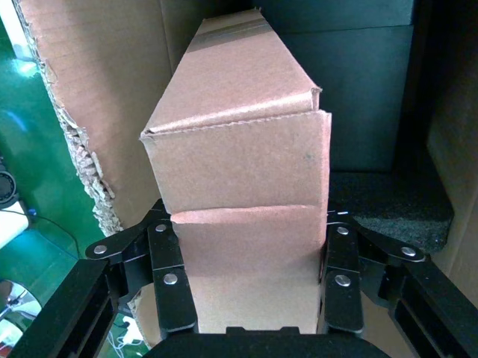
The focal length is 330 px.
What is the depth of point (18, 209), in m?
1.673
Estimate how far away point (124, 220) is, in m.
0.276
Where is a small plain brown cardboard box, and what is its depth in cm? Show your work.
Pixel: (236, 133)
Opposite edges: (154, 171), (328, 171)
Size in pixels = 328 − 154 = 174 px
Physical size ≈ 6.0 cm
Depth = focal length × physical size / size in pixels = 330 × 6.0 / 174 = 11.4 cm
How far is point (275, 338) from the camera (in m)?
0.073
